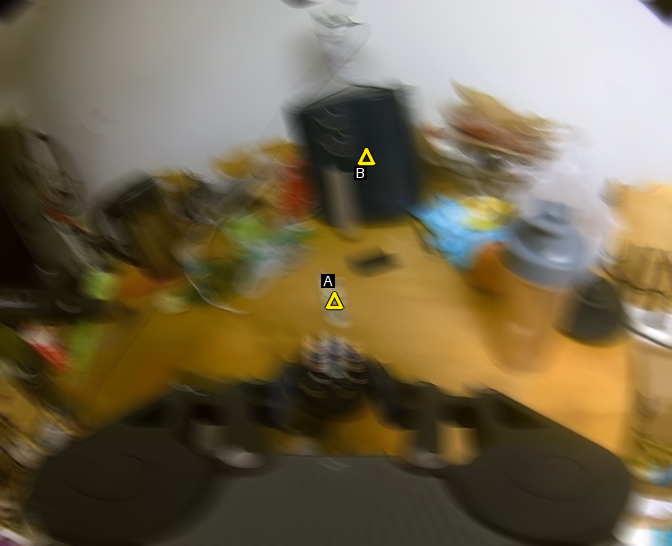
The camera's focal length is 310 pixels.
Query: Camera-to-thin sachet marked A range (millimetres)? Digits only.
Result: 494
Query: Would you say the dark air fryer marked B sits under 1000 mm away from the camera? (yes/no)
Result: yes
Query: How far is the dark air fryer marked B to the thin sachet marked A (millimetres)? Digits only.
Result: 283
